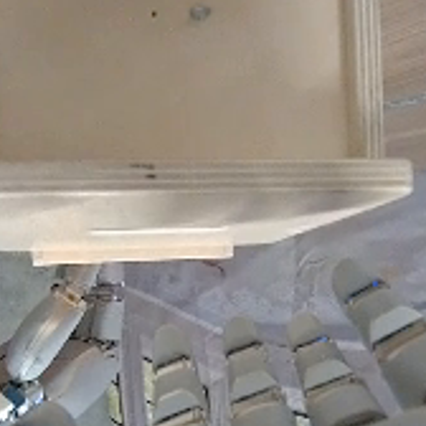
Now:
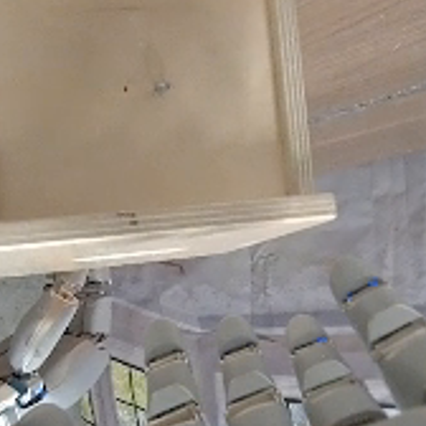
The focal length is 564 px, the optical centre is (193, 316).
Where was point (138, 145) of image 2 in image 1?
[165, 85]
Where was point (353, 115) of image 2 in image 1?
[423, 105]
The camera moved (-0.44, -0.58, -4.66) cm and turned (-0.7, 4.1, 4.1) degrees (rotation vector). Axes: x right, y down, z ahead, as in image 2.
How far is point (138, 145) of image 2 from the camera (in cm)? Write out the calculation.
Same point in image 1: (165, 85)
Lens distortion: small, but non-square pixels can throw off triangulation
Estimated depth: about 22.0 cm
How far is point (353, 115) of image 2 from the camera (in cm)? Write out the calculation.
Same point in image 1: (423, 105)
Lens distortion: small, but non-square pixels can throw off triangulation
Estimated depth: about 51.3 cm
